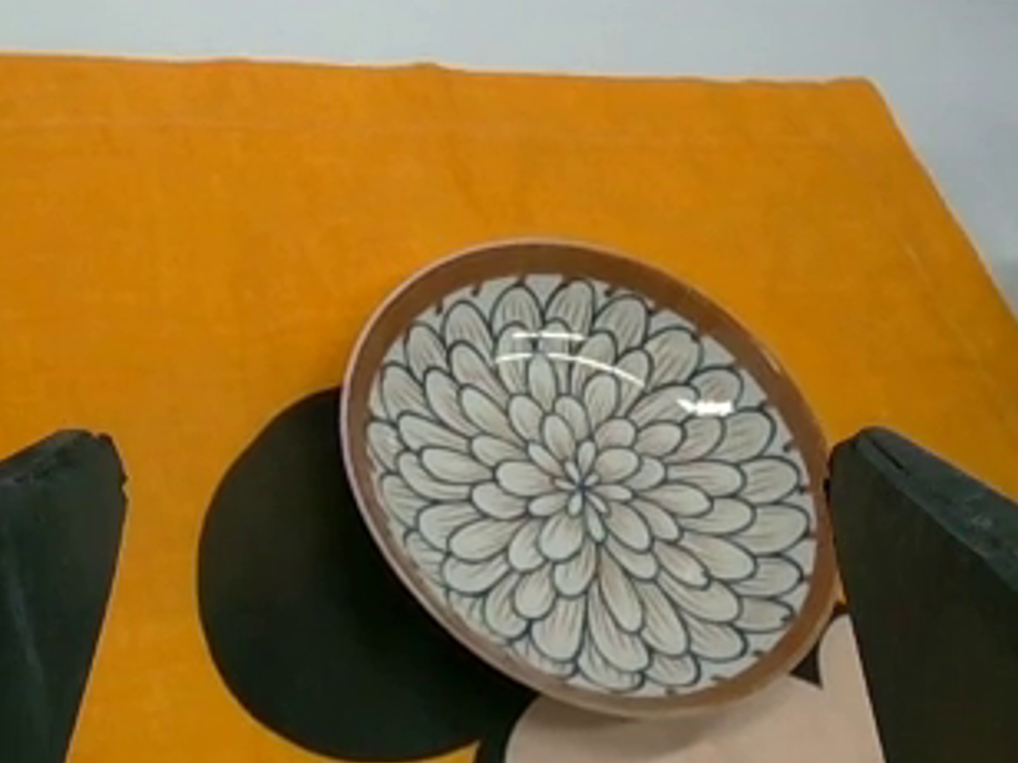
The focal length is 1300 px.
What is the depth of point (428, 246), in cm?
56.4
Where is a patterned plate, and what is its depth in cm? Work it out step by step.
Pixel: (586, 467)
Endpoints: (403, 287), (786, 670)
Apparent size = sqrt((786 - 403)^2 + (670 - 287)^2) = 542 px
Physical size: about 20.2 cm
Depth = focal length * physical size / apparent size = 1300 * 20.2 / 542 = 48.5 cm
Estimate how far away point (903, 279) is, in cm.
66.9
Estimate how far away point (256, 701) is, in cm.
41.9
